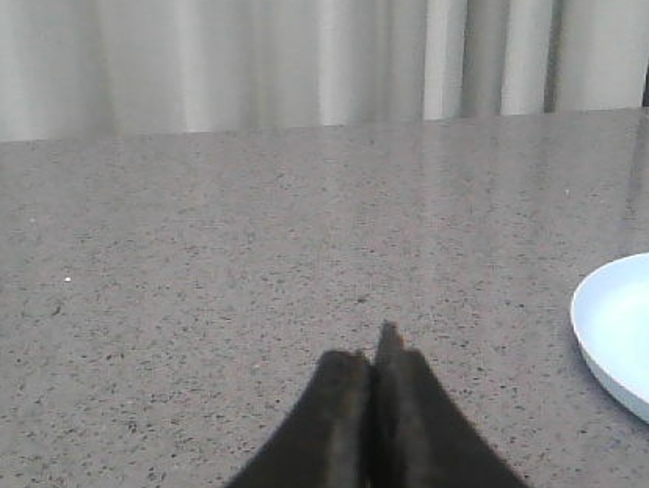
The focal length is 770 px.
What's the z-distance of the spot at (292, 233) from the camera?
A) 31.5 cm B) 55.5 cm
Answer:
B
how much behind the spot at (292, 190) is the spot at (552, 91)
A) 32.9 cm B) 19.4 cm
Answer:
B
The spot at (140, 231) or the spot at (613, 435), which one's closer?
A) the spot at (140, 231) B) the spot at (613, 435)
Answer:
B
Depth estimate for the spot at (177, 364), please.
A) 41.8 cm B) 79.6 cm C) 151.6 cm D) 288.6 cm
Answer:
A
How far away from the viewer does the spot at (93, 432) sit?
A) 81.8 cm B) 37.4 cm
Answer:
B
